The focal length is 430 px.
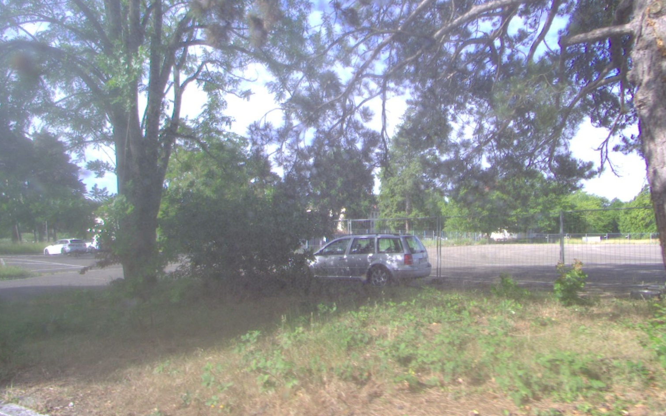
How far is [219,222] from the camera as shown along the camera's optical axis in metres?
7.98

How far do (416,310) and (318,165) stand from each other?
3.50 m

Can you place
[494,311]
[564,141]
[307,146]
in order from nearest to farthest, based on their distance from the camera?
[494,311] → [307,146] → [564,141]

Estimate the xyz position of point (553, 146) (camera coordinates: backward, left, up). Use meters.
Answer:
(-11.14, -5.73, 1.53)

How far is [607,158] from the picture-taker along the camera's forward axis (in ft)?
31.6

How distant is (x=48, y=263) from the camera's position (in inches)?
952

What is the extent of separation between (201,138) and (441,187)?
23.5 ft

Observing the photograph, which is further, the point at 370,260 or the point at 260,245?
the point at 370,260

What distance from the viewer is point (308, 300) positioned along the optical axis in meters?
8.57

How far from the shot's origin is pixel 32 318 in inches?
258

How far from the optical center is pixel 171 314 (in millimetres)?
7481

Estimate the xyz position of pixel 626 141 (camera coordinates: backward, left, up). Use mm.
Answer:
(-12624, -8680, 1885)

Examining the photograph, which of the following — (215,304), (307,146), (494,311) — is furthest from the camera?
(307,146)

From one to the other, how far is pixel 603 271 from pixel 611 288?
6.24 m

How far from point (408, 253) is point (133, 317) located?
22.2 ft

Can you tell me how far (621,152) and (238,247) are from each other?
10.2 m

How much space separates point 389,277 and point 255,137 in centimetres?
506

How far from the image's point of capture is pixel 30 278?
16616 millimetres

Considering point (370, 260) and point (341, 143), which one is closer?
point (341, 143)

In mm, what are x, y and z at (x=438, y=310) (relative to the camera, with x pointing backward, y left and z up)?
(-6657, -1665, -1546)

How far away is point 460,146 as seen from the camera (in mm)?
12906

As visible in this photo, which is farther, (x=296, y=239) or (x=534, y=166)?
(x=534, y=166)

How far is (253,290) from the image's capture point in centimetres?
952
